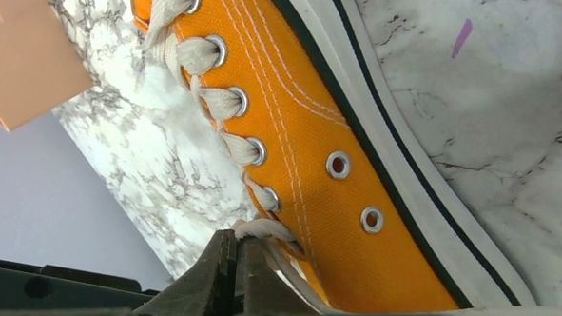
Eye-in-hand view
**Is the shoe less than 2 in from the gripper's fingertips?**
nope

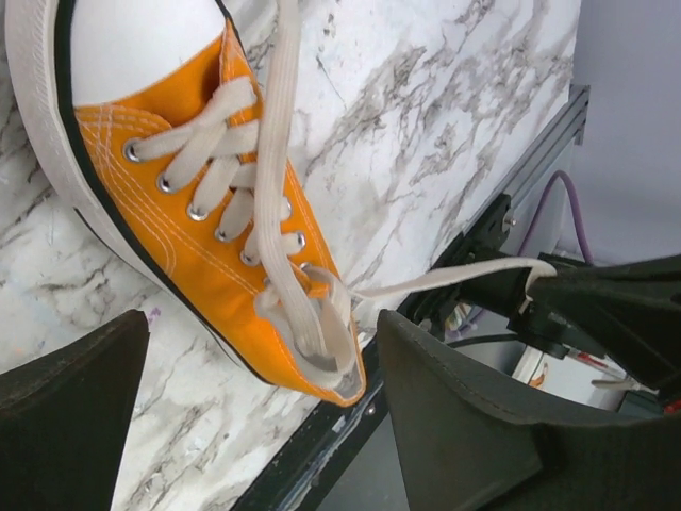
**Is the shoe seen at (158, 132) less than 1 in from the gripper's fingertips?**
nope

